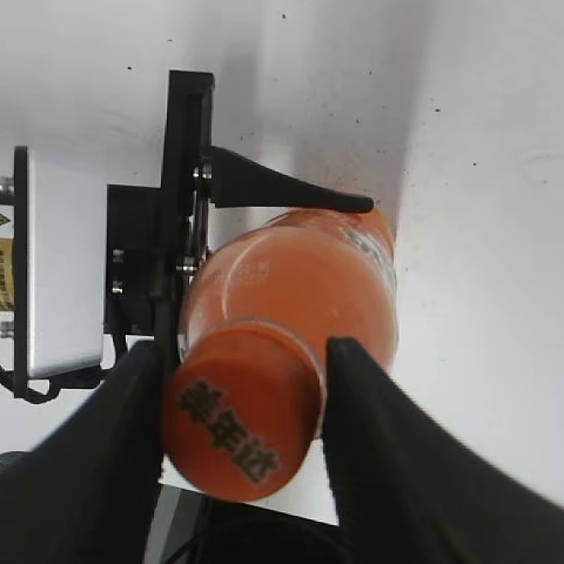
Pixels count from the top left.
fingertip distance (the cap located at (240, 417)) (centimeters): 2.0
